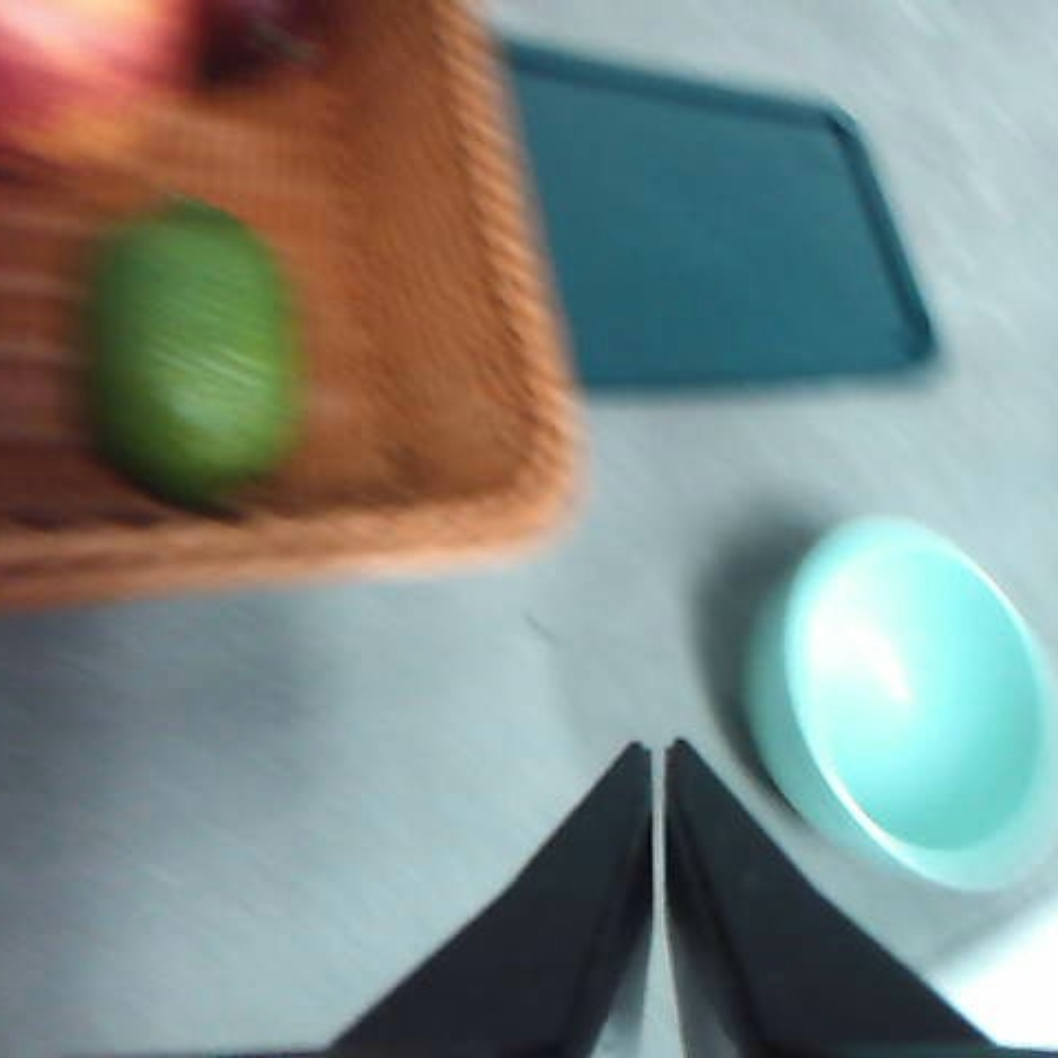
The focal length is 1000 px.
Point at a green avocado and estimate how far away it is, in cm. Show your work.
Position in the image: (195, 344)
Edges: (86, 362), (299, 350)
Apparent size = √((299 - 86)² + (362 - 350)²) = 213 px
Physical size ≈ 5.2 cm
Depth = focal length · physical size / apparent size = 1000 · 5.2 / 213 = 24.4 cm
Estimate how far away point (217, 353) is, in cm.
24.8
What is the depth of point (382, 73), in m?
0.34
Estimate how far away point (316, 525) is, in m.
0.24
